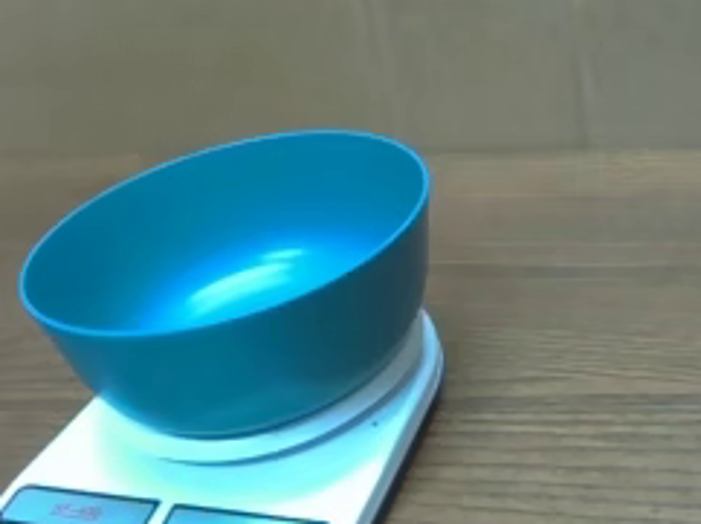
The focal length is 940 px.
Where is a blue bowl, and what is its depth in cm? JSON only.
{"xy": [221, 288], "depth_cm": 45.7}
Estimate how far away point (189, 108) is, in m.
0.75
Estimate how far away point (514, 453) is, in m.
0.39
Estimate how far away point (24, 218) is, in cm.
69.8
